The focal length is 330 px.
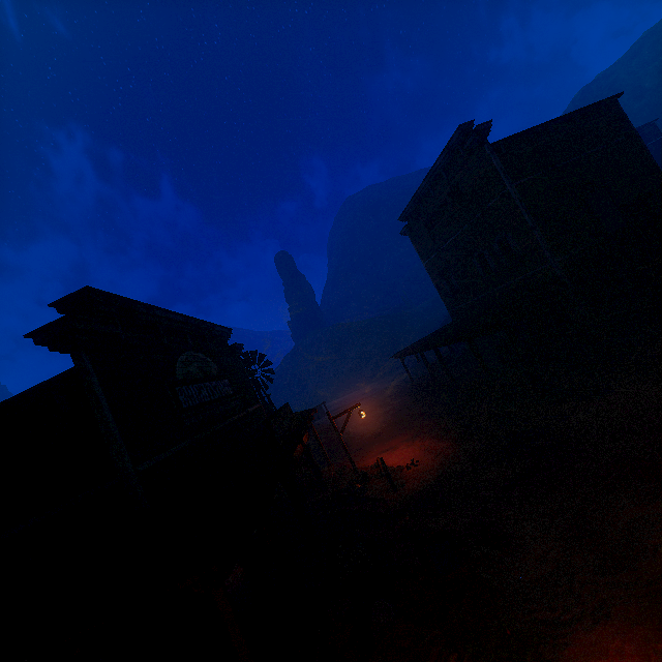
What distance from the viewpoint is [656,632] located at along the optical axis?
4539 mm

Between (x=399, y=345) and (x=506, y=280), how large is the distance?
39916 millimetres

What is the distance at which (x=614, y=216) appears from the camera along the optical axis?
19.1m

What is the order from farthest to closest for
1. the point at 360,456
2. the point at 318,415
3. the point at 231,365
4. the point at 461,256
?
the point at 318,415 → the point at 461,256 → the point at 360,456 → the point at 231,365

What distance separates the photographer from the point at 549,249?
14914 mm

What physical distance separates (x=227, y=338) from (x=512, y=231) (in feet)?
48.4

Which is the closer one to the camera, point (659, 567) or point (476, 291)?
point (659, 567)

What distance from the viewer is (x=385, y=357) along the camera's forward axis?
5684 cm

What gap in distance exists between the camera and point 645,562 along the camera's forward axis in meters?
5.52

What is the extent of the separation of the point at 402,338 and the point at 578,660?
5491 centimetres

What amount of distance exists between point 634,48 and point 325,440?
101 m

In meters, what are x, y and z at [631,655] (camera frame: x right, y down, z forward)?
(4.02, 4.34, 4.43)

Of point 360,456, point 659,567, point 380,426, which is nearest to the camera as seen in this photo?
point 659,567

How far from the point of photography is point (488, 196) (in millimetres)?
16656

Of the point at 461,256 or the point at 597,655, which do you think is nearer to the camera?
the point at 597,655

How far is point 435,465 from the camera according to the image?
12750mm

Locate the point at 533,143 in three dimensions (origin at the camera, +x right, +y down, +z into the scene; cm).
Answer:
(965, -896, 1580)

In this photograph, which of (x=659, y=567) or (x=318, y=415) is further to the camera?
(x=318, y=415)

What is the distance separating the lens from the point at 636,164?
53.7ft

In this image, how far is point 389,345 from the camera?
58156mm

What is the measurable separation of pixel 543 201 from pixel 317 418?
25329mm

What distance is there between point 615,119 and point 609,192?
13.5 ft

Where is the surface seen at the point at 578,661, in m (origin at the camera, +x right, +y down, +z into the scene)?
(3.46, 4.61, 4.62)
